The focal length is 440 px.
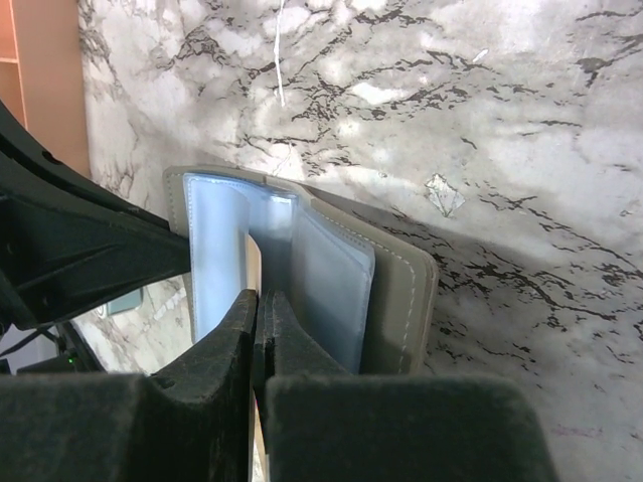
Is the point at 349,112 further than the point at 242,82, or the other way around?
the point at 242,82

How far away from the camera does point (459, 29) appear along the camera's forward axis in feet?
0.36

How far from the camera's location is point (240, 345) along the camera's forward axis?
0.305 feet

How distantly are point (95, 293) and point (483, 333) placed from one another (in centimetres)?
16.8

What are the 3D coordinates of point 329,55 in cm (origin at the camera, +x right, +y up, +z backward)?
(0.2, 6.0, -14.1)

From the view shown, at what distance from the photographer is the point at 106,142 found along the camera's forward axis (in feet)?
0.99

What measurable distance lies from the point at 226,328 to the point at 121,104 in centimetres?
22.5

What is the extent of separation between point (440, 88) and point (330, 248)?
0.06 meters

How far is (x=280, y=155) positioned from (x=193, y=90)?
2.76 inches

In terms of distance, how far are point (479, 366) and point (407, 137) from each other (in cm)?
6.7

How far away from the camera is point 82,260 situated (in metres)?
0.19

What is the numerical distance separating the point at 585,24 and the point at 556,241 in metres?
0.04

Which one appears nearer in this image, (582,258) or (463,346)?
(582,258)

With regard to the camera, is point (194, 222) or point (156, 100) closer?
point (194, 222)

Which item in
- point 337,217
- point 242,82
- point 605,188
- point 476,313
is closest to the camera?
point 605,188

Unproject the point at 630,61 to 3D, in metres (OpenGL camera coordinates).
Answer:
(0.059, 0.035, -0.089)

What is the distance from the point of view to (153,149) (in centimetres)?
24.6

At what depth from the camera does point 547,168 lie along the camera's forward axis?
103 millimetres

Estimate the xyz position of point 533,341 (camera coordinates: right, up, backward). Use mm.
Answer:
(52, -25, -112)

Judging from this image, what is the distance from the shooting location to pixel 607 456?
4.12 inches

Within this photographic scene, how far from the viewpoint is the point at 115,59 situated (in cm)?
26.4

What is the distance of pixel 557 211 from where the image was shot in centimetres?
10.3

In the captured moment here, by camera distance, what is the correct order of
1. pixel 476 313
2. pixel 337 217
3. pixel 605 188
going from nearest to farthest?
pixel 605 188
pixel 476 313
pixel 337 217
